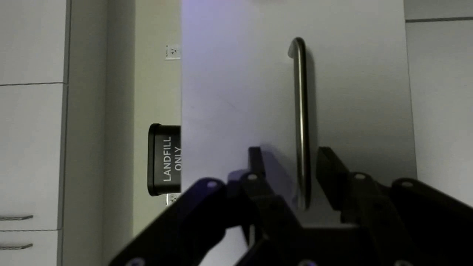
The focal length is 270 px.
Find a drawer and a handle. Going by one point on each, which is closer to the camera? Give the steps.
Drawer: pixel (31, 121), depth ~ 80.3 cm
Handle: pixel (296, 53), depth ~ 16.8 cm
Depths: 16.8 < 80.3
Answer: handle
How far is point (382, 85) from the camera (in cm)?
17.1
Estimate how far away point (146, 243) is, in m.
0.085
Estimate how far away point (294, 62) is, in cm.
17.0
